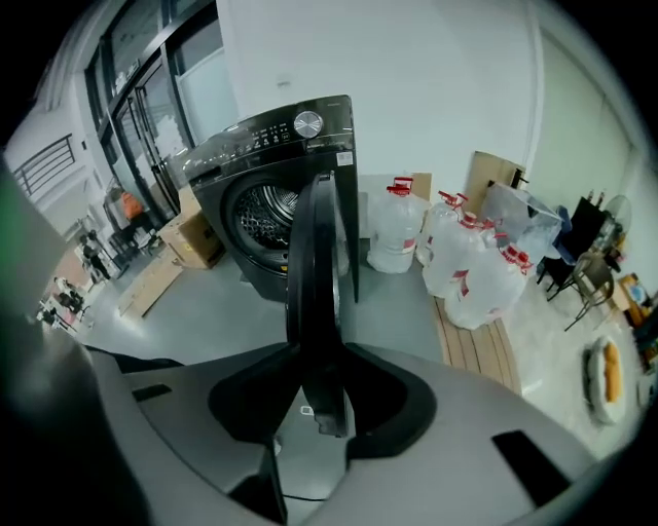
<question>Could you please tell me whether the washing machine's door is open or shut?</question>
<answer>The washing machine's door is open.</answer>
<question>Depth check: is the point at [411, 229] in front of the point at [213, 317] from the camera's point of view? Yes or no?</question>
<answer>Yes.</answer>
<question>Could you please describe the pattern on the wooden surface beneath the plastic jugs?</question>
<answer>It has parallel lines running along it, like narrow boards laid side by side.</answer>
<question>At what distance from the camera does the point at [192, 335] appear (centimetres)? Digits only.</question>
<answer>80.9</answer>
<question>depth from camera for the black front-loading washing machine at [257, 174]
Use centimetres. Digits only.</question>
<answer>37.9</answer>
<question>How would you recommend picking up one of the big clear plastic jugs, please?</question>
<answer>Grip it firmly by the handle at the top and support its base, as it may be heavy.</answer>
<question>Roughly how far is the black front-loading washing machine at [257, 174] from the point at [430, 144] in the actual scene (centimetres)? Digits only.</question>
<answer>113.8</answer>
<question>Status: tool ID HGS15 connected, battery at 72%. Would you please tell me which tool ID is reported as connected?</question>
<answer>Tool ID HGS15.</answer>
